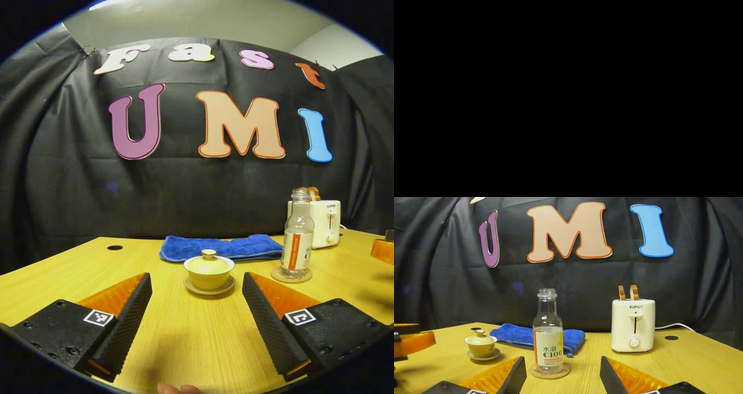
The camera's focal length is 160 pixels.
The teacup at pixel <480, 345> is at a depth of 31.3 centimetres.
In the comparison between the white toaster at pixel <633, 325> and the bottle at pixel <548, 331>, the closer to the camera is the bottle.
The spot at <655, 373> has a depth from the camera of 25.5 centimetres.
The distance from the camera to the spot at <496, 294> is 72.4 centimetres.
The estimated depth of the spot at <526, 299> from the camera is 69.1 centimetres.
The spot at <550, 205> appears at a camera distance of 60.2 centimetres.
The direct distance between the teacup at pixel <480, 345> and the white toaster at pixel <633, 325> works out to 40.4 centimetres.
The distance from the camera to the spot at <574, 325> is 68.0 centimetres.
